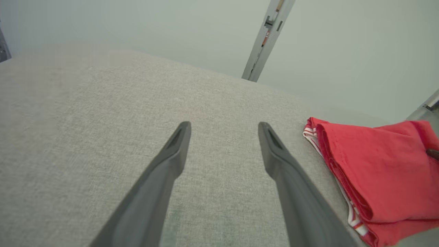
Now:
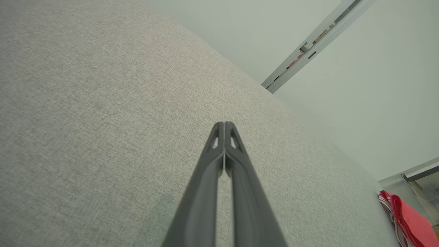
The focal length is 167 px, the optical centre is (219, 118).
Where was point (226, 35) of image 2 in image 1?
[189, 40]
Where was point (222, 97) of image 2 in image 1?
[187, 106]
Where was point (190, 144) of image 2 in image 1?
hidden
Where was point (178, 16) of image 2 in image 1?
[136, 41]
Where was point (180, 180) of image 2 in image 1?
hidden
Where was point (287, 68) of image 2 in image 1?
[262, 45]
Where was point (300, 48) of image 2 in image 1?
[266, 23]
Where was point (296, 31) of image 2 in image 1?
[254, 7]
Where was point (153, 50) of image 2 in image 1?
[96, 87]
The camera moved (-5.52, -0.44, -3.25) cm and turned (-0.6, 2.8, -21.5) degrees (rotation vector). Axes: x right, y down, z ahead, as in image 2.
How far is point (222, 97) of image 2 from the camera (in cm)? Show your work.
Match in image 1: (187, 106)
Lens distortion: small
With the camera's turn undone = (187, 106) rotated by (0.6, -2.8, 21.5) degrees = (186, 92)
Shift in x = 186 − 222 = -36 px
Pixels from centre = 186 − 219 = -33 px
Depth = (focal length × move right − pixels from centre × move ahead) / shift = (167 × (-5.52) − (-33) × (-3.25)) / (-36) = (-921.84 − 107.25) / (-36) = -1029.09 / (-36) = 28.6 cm
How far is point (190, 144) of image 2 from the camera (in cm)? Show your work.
Match in image 1: hidden, so can't triangulate
Estimated depth ≈ 19.5 cm
